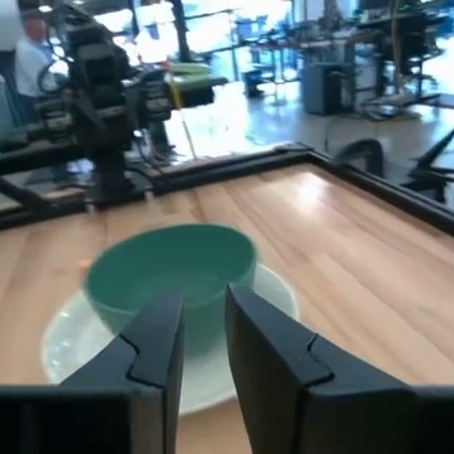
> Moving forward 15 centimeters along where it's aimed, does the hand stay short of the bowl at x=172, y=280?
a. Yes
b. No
a
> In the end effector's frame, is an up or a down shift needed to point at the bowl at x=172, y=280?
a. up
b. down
b
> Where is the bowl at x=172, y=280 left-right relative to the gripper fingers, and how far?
Left 1.1 centimeters.
